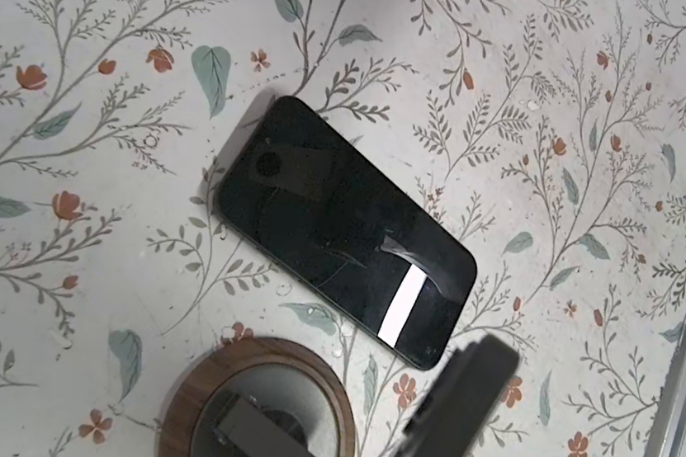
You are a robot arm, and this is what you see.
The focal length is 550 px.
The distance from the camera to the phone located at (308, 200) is 27.6 cm.
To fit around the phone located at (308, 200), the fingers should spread 6.9 cm.
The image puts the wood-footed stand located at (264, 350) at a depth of 26.2 cm.
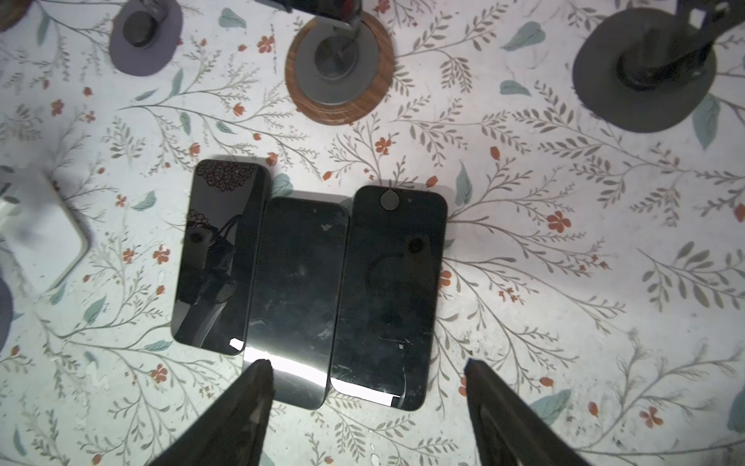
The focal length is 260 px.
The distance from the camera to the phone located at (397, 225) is 19.3 cm.
